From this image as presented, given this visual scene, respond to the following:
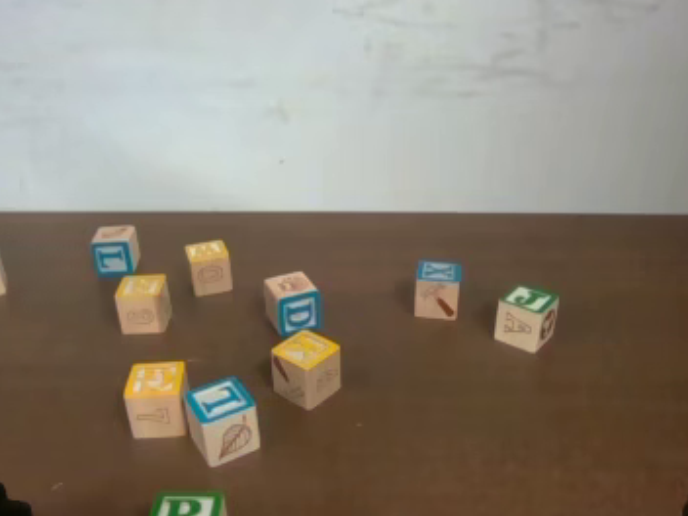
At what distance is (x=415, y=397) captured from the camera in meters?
0.38

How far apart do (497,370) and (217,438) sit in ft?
0.60

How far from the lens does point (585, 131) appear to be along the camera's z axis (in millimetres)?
595

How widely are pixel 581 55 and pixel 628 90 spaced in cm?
5.5

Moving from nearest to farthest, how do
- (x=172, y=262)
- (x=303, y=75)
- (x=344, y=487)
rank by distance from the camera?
(x=344, y=487) → (x=172, y=262) → (x=303, y=75)

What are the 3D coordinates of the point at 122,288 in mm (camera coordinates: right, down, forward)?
(-155, 21, 438)

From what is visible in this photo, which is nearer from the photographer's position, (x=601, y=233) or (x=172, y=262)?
(x=172, y=262)

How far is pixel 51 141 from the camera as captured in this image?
2.010 feet

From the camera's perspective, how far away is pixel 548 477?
1.057ft

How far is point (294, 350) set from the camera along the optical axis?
14.66 inches

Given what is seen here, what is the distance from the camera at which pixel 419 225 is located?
1.994ft

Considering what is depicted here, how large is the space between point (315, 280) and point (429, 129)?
0.628 feet

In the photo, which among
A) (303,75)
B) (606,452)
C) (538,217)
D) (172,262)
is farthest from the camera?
(538,217)

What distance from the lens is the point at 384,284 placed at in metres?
0.51

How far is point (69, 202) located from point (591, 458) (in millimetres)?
539

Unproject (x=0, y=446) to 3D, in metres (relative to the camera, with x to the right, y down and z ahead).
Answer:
(-0.192, 0.106, 0.344)

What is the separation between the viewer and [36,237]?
0.59m

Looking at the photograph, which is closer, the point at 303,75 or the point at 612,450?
the point at 612,450

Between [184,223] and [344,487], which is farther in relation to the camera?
[184,223]

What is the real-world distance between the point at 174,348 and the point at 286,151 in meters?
0.25

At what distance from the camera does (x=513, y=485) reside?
1.044 ft

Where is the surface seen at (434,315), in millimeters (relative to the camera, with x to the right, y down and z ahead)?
(65, 42, 459)

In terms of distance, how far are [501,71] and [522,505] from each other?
1.290 ft
